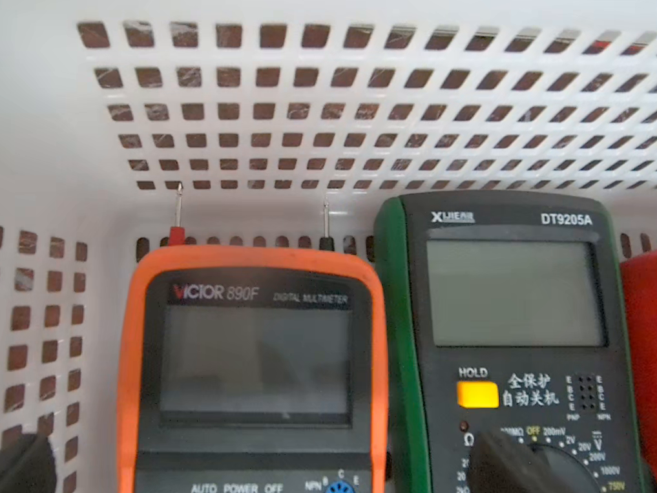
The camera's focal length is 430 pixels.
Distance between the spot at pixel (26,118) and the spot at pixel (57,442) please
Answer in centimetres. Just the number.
9.5

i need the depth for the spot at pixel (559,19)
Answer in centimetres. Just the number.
10.8

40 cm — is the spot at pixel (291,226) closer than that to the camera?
yep

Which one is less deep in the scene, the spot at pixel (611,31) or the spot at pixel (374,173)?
spot at pixel (611,31)

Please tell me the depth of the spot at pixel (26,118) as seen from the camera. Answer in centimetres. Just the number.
9.9

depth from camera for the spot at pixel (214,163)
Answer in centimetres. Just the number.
14.6

